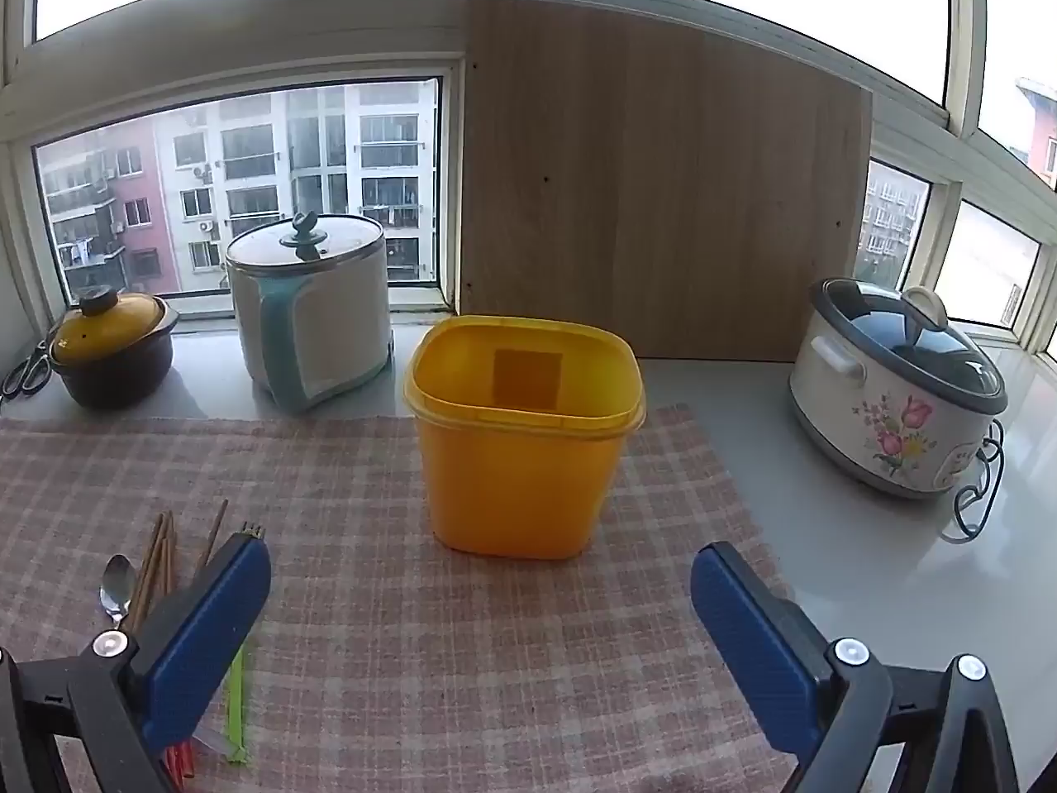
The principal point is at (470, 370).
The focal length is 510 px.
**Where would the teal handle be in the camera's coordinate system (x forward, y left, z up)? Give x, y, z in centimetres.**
(41.5, 17.4, 8.7)

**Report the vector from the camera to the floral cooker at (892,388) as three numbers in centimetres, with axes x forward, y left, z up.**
(35.3, -38.4, 0.2)

